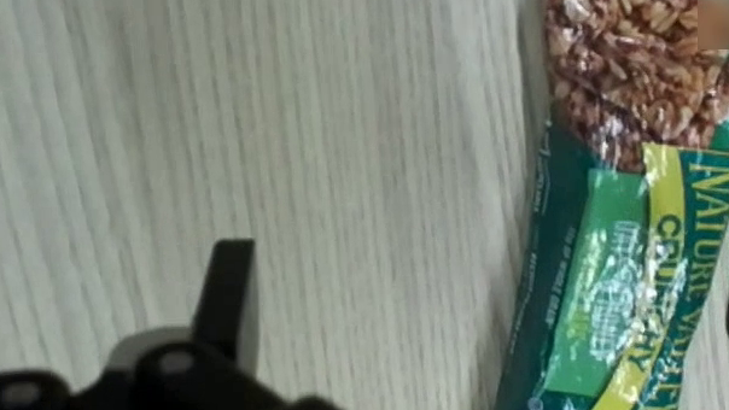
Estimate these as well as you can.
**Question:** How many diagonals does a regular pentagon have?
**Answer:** Five

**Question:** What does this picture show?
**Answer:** A green Nature Valley Crunchy wrapper lies on a pale wood-grain surface, with part of a black gripper at the lower left.

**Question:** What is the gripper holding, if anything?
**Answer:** The gripper doesn't appear to be holding anything.

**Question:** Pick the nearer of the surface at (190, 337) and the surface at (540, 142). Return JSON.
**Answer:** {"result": "surface at (190, 337)"}

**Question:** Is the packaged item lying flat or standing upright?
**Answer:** Lying flat

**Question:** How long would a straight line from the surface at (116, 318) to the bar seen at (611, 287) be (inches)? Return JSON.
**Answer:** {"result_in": 5}

